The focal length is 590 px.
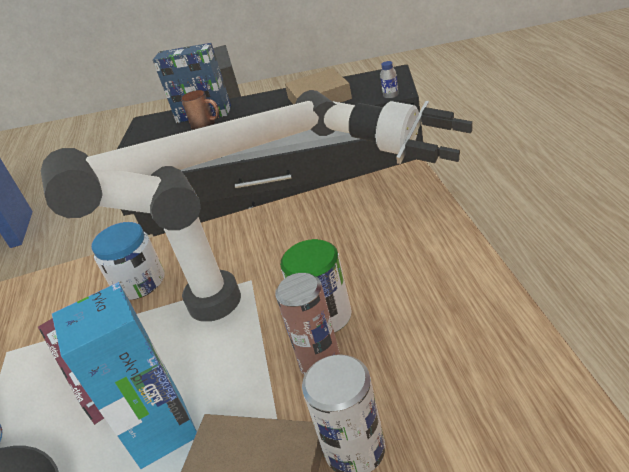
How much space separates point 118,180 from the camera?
27.42 inches

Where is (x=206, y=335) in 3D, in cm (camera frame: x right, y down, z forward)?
(-15.0, 13.8, 81.8)

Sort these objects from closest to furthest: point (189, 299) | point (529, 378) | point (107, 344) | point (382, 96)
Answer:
point (107, 344) < point (529, 378) < point (189, 299) < point (382, 96)

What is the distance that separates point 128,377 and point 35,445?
23.2 cm

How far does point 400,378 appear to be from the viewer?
69.6 cm

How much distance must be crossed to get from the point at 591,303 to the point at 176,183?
139.7 centimetres

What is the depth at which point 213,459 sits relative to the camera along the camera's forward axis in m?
0.63

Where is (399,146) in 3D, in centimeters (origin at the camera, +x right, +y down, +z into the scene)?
(13.5, -14.2, 93.4)

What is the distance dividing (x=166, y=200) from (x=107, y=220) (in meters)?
2.03

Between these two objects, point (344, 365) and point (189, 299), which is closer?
point (344, 365)

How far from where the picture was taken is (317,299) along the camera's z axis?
647 millimetres

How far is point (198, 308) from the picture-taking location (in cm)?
81.9

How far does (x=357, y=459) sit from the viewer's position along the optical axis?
58.7cm

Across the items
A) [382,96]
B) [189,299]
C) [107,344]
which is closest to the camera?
[107,344]

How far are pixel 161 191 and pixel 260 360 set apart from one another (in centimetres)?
24.8

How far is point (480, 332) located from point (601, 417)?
164mm

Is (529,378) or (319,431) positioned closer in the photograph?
(319,431)

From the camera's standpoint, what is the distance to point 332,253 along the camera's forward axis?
2.390ft

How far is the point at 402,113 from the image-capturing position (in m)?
0.92

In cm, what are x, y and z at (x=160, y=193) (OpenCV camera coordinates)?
(-18.5, -5.1, 70.8)

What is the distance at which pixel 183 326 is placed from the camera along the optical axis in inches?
33.15

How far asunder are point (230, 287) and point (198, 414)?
0.19 m

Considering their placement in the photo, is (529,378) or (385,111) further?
(385,111)
